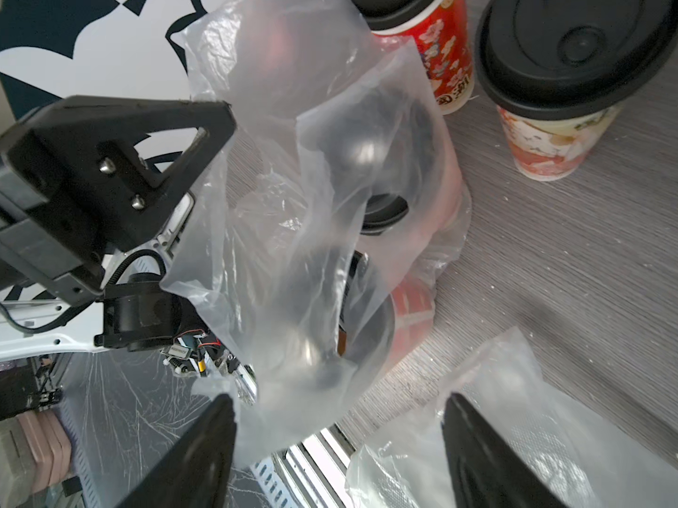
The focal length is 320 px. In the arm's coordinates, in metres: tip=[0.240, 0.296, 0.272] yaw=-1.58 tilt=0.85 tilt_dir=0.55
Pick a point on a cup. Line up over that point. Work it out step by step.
Cup: at (584, 17)
Going straight down, the gripper lands at: (479, 339)
Offset right in the image ≈ 0.084 m
Offset up in the image ≈ 0.149 m
Image right, in the arm's axes = (cos(yaw), sin(yaw)) = (cos(-1.58), sin(-1.58)) = (-0.009, -1.000)
Image up, in the arm's axes = (-sin(yaw), cos(yaw)) = (1.000, -0.009)
Move = offset right × image right + offset up × image up = 0.084 × (-0.009, -1.000) + 0.149 × (1.000, -0.009) = (0.148, -0.085) m
New position = tip + move = (0.240, 0.296) + (0.148, -0.085) = (0.388, 0.211) m
Length of the move = √(0.148² + (-0.085)²) = 0.171 m
Lined up already (within 0.02 m)? 0.171 ≥ 0.02, so no
